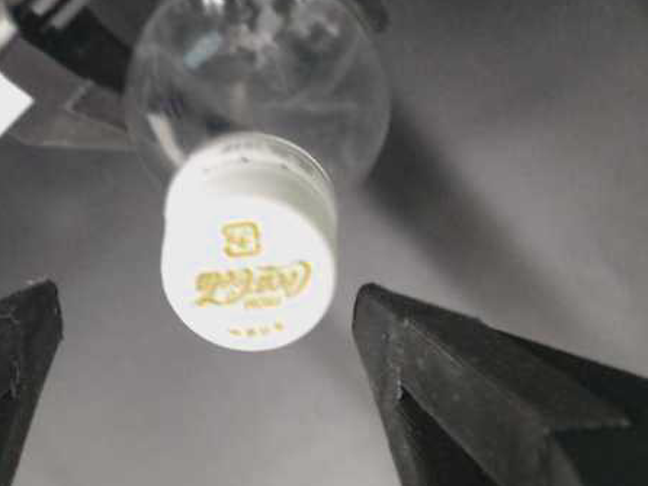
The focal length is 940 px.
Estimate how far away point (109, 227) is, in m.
0.38
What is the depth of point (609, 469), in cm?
8.2
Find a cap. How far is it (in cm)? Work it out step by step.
Pixel: (249, 264)
Opposite edges: (249, 133), (249, 351)
Size in pixels = 351 - 133 = 218 px
Physical size ≈ 4.1 cm
Distance = focal length * physical size / size in pixels = 940 * 4.1 / 218 = 17.7 cm
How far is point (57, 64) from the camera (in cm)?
24.1
